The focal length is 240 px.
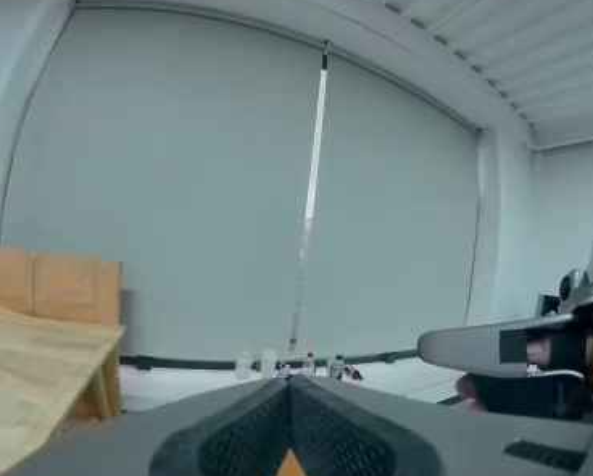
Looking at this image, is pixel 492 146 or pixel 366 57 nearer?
pixel 366 57

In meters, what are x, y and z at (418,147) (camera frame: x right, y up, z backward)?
(0.962, 0.724, -1.790)

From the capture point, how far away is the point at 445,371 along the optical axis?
163.0cm

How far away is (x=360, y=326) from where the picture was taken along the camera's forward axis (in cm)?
154.1

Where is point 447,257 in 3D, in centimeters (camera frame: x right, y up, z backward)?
(128.0, -14.7, -189.2)

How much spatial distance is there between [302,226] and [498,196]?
6.594 ft

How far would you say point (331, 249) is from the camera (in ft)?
4.809

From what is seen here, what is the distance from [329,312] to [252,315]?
48.5cm

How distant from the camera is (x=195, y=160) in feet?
3.903

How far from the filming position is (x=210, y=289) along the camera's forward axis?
47.26 inches

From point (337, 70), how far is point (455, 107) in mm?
1279

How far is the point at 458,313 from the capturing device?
1972 millimetres

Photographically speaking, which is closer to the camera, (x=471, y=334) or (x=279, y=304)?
(x=471, y=334)

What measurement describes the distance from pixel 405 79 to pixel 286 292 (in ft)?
6.358

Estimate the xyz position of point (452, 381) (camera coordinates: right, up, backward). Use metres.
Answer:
(1.266, -1.123, -1.581)

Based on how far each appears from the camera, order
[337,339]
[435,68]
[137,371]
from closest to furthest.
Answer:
[137,371], [337,339], [435,68]

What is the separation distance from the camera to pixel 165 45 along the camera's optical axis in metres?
1.124

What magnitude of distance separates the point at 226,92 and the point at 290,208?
765 millimetres

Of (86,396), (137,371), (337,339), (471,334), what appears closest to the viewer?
(471,334)

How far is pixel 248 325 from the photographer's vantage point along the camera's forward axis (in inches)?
50.02

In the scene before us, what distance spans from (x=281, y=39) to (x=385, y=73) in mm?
848

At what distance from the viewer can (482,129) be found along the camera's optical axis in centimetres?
213.2

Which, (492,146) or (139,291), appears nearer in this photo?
(139,291)
